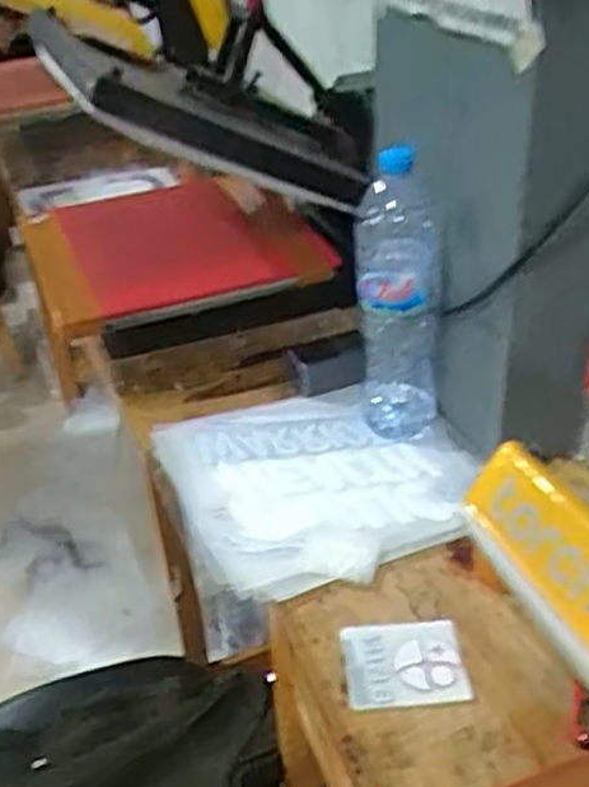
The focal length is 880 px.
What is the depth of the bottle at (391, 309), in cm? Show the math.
Endpoints: (393, 145), (404, 439)
Physical size ≈ 31.9 cm
Size in pixels = √((404 - 393)² + (439 - 145)²) = 294 px
Depth = focal length × physical size / size in pixels = 880 × 31.9 / 294 = 95.5 cm
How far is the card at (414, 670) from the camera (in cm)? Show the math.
Endpoints: (344, 671), (463, 662)
Physical size ≈ 10.4 cm
Size in pixels = √((463 - 344)² + (671 - 662)²) = 119 px
Depth = focal length × physical size / size in pixels = 880 × 10.4 / 119 = 76.9 cm
